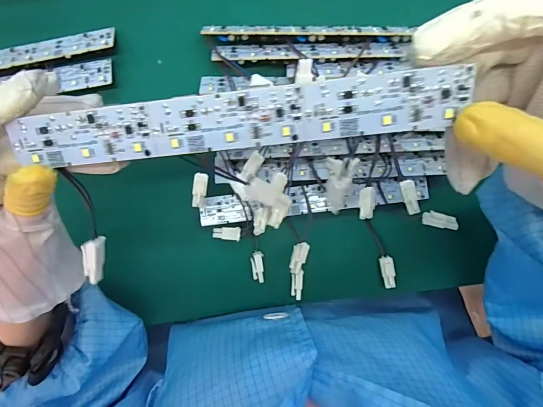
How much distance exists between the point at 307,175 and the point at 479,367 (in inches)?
8.14

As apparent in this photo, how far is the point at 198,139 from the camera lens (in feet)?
0.516

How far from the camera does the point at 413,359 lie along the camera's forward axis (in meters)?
0.239

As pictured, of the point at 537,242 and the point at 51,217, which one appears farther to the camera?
the point at 537,242

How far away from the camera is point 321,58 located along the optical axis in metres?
0.303

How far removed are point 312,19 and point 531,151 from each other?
44.3 centimetres

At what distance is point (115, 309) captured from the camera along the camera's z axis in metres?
0.281

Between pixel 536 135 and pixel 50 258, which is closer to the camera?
pixel 536 135

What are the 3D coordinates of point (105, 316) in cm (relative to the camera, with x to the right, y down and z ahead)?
(-12.5, 8.5, 27.2)

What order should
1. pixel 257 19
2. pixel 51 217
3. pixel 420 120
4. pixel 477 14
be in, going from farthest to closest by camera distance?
pixel 257 19, pixel 51 217, pixel 420 120, pixel 477 14

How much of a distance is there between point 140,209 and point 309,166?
14.4cm

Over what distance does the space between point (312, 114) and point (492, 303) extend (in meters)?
0.250

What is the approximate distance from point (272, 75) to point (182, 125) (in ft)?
0.582

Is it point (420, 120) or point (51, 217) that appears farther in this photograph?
point (51, 217)

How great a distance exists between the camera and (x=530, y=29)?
138mm

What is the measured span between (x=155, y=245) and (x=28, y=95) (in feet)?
0.608

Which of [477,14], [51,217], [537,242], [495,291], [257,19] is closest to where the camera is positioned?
[477,14]

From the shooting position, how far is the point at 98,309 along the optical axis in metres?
0.273

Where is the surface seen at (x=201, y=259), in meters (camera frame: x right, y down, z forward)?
(-0.062, 0.050, 0.326)

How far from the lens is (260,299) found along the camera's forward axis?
0.334 m

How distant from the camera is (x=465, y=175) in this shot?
17.6 centimetres

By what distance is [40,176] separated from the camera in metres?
0.151

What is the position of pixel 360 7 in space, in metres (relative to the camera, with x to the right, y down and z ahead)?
(0.116, -0.259, 0.508)
